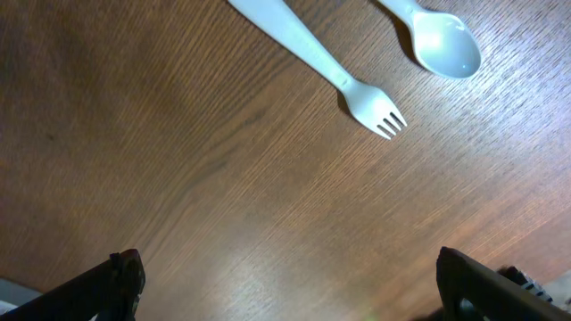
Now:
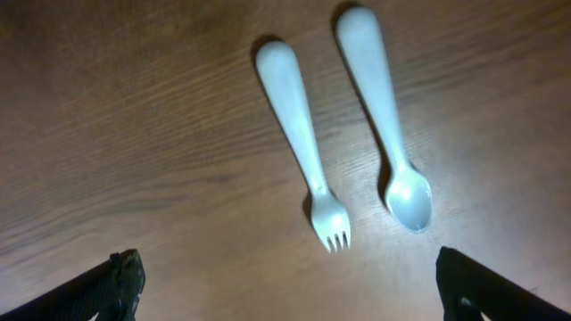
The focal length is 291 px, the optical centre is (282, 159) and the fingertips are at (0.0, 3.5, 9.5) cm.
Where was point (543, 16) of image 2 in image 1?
out of view
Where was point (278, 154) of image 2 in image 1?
[291, 69]
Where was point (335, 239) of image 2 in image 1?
[386, 124]
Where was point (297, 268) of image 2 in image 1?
[367, 168]
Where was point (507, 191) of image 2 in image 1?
out of view
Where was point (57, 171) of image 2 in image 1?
[144, 167]
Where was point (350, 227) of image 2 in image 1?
[396, 106]
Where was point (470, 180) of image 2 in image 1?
out of view
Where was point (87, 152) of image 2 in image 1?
[153, 143]
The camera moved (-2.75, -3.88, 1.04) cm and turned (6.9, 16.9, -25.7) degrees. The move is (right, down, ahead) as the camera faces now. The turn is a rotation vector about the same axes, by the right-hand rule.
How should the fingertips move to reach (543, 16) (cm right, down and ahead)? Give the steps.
Match in image 1: out of view, so can't triangulate
Depth ~ 17.4 cm
Right of the camera ~ 15.8 cm
Down from the camera ~ -8.7 cm
Offset = (right, down, depth) - fingertips = (15.8, -8.7, 17.4) - (0.0, 3.5, 9.5) = (15.8, -12.2, 7.9) cm
Between the fingers? no
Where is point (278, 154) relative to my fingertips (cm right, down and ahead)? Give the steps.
Match in image 1: (291, 69)
Lens distortion: small
With the camera's turn undone = (291, 69) rotated by (-6.9, -16.9, 25.7) degrees = (238, 98)
Parallax in y = 98 - 154 = -56 px
Pixels from centre = 98 - 159 = -61 px
Depth = (focal length * move down - pixels from centre * move ahead) / parallax = (291 * (-3.88) - (-61) * 1.04) / (-56) = (-1129.08 - (-63.44)) / (-56) = -1065.64 / (-56) = 19.0 cm
Right of the camera = (x - centre x) * depth / focal length = (278 - 282) * 19.0 / 291 = -0.3 cm
Down from the camera = (y - centre y) * depth / focal length = (154 - 159) * 19.0 / 291 = -0.3 cm
Offset = (right, down, depth) - fingertips = (-0.3, -0.3, 19.0) - (0.0, 3.5, 9.5) = (-0.3, -3.8, 9.5) cm
Between the fingers? no
